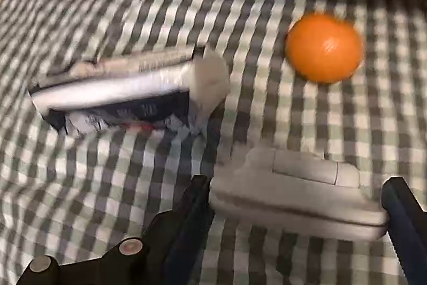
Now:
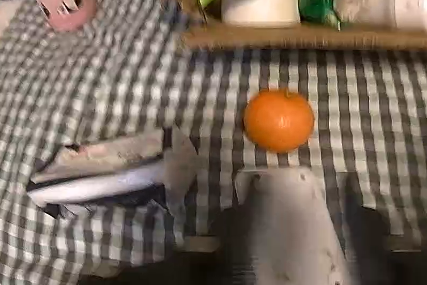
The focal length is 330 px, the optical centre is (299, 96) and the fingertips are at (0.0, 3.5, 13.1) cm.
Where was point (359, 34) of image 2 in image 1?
out of view
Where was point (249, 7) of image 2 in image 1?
out of view
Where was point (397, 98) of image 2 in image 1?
out of view
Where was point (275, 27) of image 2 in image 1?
out of view
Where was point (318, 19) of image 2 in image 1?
out of view
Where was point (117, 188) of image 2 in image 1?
[133, 92]
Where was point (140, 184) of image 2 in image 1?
[161, 89]
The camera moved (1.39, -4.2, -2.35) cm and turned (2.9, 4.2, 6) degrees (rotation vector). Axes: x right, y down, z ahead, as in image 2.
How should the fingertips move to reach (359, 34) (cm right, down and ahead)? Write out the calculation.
Same point in image 1: out of view, so can't triangulate
Estimated depth ~ 25.4 cm
Right of the camera ~ 4.7 cm
Down from the camera ~ -4.9 cm
From the fingertips = (right, down, depth) - fingertips = (4.7, -4.9, 25.4) - (0.0, 3.5, 13.1) = (4.7, -8.4, 12.3) cm
Between the fingers? no
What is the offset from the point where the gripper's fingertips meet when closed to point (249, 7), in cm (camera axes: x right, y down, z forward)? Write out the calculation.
Same point in image 1: out of view, so can't triangulate
Estimated depth ~ 28.7 cm
Right of the camera ~ -4.5 cm
Down from the camera ~ -8.0 cm
From the fingertips = (right, down, depth) - fingertips = (-4.5, -8.0, 28.7) - (0.0, 3.5, 13.1) = (-4.5, -11.5, 15.6) cm
Between the fingers? no
